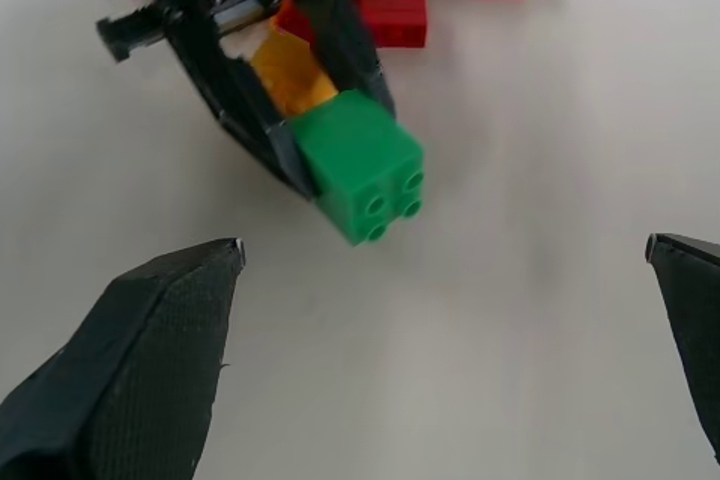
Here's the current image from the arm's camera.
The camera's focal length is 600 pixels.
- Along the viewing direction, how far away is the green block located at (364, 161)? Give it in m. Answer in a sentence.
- Looking through the camera, the green block located at (364, 161) is about 0.188 metres away.
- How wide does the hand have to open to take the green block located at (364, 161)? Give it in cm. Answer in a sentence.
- The width of the green block located at (364, 161) is 3.4 centimetres.
